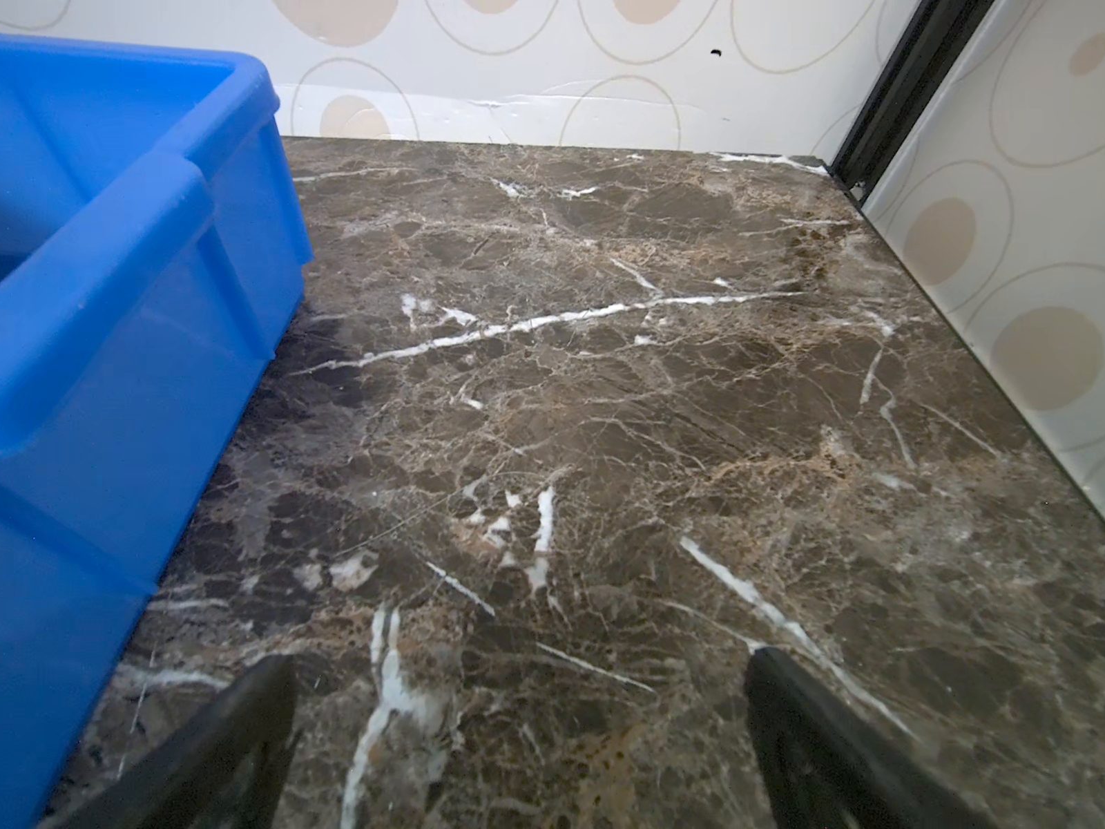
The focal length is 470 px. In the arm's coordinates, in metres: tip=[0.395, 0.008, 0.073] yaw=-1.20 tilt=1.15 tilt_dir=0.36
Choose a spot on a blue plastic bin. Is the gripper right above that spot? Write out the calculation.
Blue plastic bin: pixel (36, 565)
Where the gripper would land: (508, 722)
Error right in the picture ≈ -0.113 m
Error up in the picture ≈ 0.023 m
Picture right, in the arm's axes = (cos(yaw), sin(yaw)) = (cos(-1.20), sin(-1.20)) = (0.362, -0.932)
Picture up, in the arm's axes = (-sin(yaw), cos(yaw)) = (0.932, 0.362)
Move = error right * picture right + error up * picture up = -0.113 * (0.362, -0.932) + 0.023 * (0.932, 0.362) = (-0.019, 0.114) m
New position = tip + move = (0.395, 0.008) + (-0.019, 0.114) = (0.376, 0.122) m
Distance to move = sqrt((-0.019)^2 + 0.114^2) = 0.116 m
Lined up (within 0.02 m)? 0.116 >= 0.02, so no
